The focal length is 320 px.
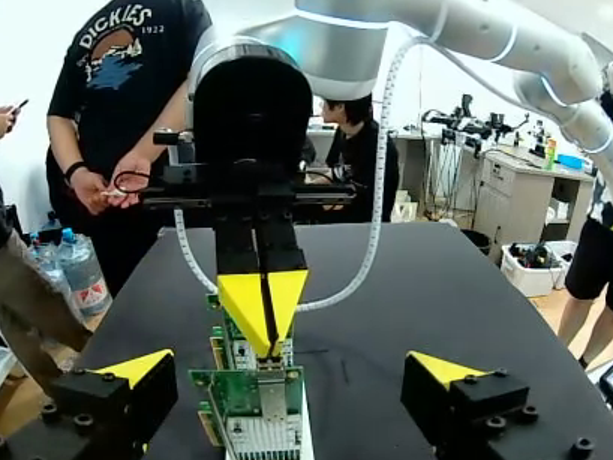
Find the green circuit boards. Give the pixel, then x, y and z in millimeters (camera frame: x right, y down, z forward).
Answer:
[261,415], at (-27, 118, 174)

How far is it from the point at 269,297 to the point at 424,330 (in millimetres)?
321

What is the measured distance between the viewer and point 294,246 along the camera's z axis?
170 millimetres

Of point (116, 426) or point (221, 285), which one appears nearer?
point (116, 426)

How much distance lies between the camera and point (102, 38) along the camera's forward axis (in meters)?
0.553

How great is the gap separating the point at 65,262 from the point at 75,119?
100.4 cm

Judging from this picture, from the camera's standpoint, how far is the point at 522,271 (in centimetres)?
151.3

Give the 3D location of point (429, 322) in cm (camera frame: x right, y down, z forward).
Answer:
(17.4, 12.8, 40.6)

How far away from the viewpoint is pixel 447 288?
0.477 m

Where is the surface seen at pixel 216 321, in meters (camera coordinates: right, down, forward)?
(-0.124, 0.126, 0.411)

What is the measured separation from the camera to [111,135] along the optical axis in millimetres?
653

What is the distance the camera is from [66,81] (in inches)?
22.88

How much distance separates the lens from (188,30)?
0.624 meters

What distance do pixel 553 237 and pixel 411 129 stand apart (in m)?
1.463

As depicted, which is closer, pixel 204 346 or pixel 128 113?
pixel 204 346

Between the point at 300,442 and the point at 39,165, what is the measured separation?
2432mm

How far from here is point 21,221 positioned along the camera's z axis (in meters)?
1.424

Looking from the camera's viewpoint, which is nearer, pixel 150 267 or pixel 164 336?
pixel 164 336
